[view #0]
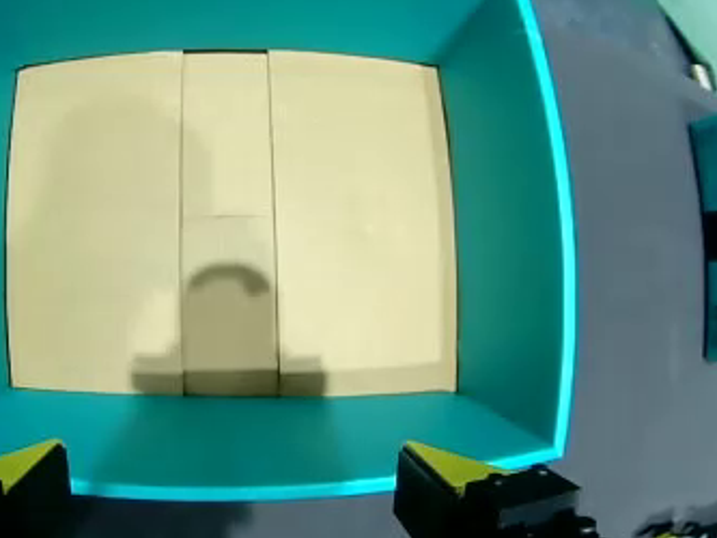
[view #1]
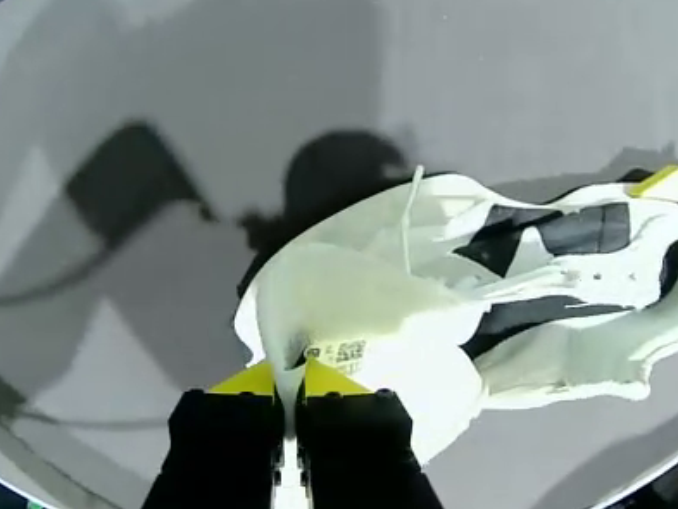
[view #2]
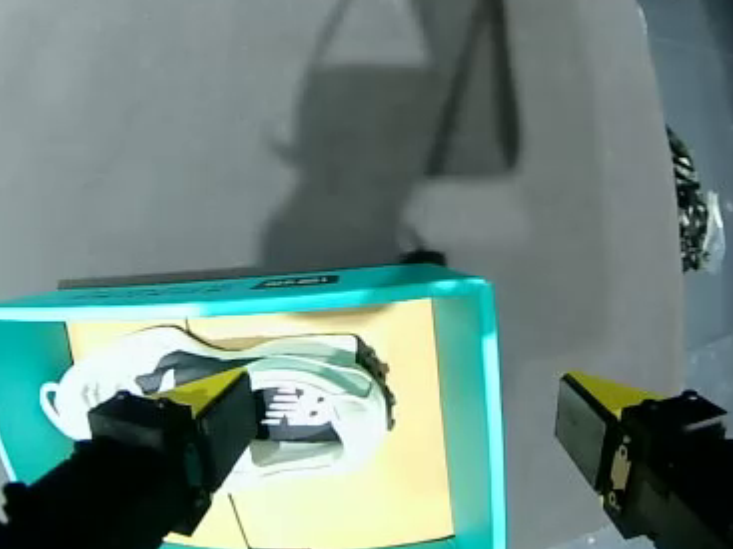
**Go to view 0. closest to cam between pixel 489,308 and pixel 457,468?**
Pixel 457,468, by the look of it.

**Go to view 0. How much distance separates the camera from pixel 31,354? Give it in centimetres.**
About 27.4 cm.

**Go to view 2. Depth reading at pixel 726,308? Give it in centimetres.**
120.1 cm or so.

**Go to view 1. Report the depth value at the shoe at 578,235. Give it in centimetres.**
Its depth is about 19.9 cm.

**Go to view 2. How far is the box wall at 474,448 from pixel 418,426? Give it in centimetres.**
10.6 cm

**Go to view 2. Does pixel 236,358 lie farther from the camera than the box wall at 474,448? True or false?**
true

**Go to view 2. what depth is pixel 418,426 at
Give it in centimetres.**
About 36.1 cm.

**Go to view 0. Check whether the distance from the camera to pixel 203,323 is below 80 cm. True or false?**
true

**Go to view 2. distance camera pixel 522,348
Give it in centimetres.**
Roughly 36.6 cm.

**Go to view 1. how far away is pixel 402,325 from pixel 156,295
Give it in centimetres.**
Estimated: 16.3 cm.

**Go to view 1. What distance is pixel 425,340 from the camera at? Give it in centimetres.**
Its depth is about 13.1 cm.

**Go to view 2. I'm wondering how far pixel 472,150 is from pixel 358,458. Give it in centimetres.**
~26.4 cm

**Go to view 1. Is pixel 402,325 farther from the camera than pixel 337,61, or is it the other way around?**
Pixel 337,61 is the more distant one.

